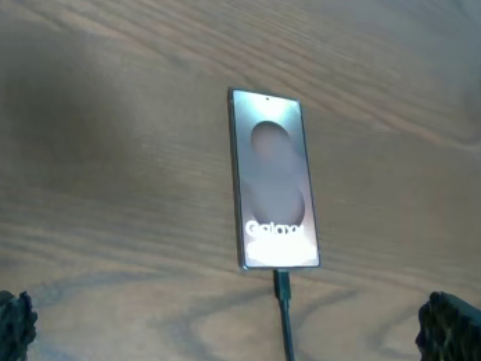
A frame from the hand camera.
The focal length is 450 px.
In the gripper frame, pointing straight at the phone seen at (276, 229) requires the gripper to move down.
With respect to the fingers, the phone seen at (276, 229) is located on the right.
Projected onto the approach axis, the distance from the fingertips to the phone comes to 25 centimeters.
